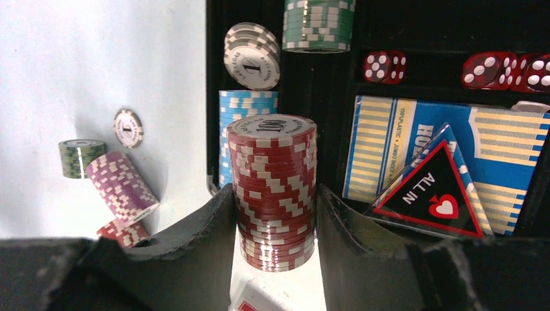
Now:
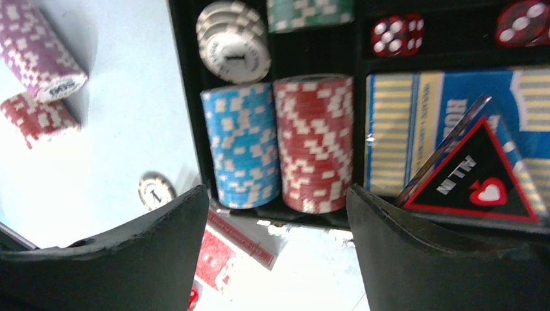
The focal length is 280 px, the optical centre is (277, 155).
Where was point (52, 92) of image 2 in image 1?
[134, 219]
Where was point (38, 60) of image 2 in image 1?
[128, 200]
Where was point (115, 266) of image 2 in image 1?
on the gripper
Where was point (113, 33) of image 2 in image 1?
[180, 172]
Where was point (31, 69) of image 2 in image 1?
[123, 207]
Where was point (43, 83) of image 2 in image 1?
[131, 217]
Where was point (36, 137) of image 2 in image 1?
hidden
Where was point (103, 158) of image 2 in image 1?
hidden
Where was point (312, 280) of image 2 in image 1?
out of view
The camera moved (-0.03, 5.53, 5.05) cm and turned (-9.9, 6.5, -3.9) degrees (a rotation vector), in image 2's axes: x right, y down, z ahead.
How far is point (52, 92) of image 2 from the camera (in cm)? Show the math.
Same point in image 1: (134, 219)
Lens distortion: small
Corrected for the turn = (134, 219) rotated by (9.9, -6.5, 3.9) degrees = (92, 161)
Shift in y = 161 - 92 = 69 px
Pixels from centre = 161 - 155 = 6 px
Depth = (focal length × move down - pixels from centre × move ahead) / shift = (280 × 5.53 - 6 × 5.05) / 69 = (1548.4 - 30.3) / 69 = 1518.1 / 69 = 22.0 cm
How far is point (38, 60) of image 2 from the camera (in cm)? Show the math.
Same point in image 1: (128, 200)
Lens distortion: small
Corrected for the turn = (128, 200) rotated by (9.9, -6.5, 3.9) degrees = (85, 141)
Shift in y = 141 - 60 = 81 px
Pixels from centre = 141 - 155 = -14 px
Depth = (focal length × move down - pixels from centre × move ahead) / shift = (280 × 5.53 - (-14) × 5.05) / 81 = (1548.4 - (-70.7)) / 81 = 1619.1 / 81 = 20.0 cm
